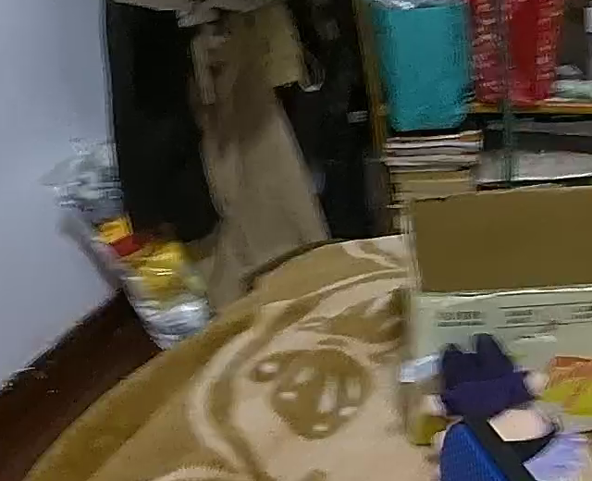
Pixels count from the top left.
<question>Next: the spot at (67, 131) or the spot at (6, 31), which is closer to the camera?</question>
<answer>spot at (6, 31)</answer>
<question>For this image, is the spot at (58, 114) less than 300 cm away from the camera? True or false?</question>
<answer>True</answer>
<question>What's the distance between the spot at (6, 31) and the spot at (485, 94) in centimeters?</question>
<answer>95.4</answer>
